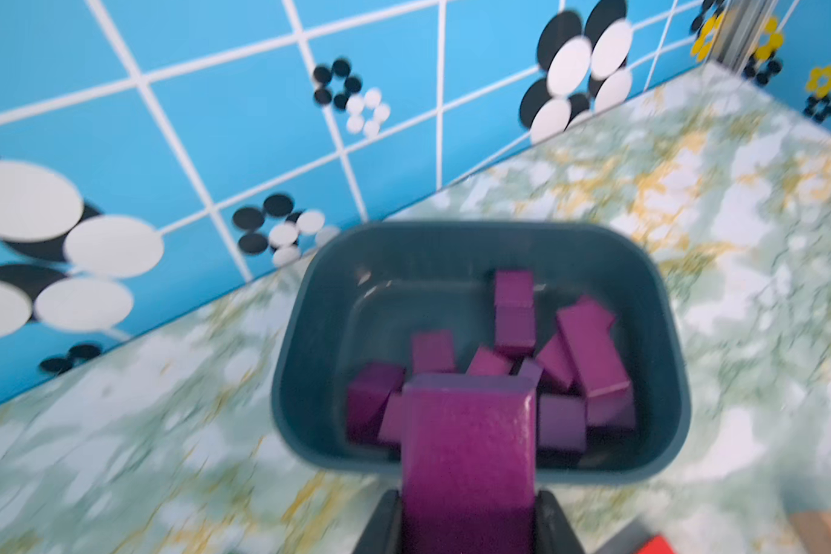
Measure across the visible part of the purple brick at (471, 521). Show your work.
Physical size ≈ 2.7 cm
Opposite edges: (403, 520), (532, 522)
Size in pixels = √((532 - 403)² + (522 - 520)²) = 129 px
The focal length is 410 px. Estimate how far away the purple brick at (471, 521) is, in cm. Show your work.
Distance from the camera = focal length × physical size / size in pixels = 410 × 2.7 / 129 = 8.6 cm
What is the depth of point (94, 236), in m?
0.284
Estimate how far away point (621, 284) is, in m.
0.304
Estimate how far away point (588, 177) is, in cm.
41.2
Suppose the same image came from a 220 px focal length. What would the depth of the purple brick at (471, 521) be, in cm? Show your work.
Distance from the camera = focal length × physical size / size in pixels = 220 × 2.7 / 129 = 4.6 cm
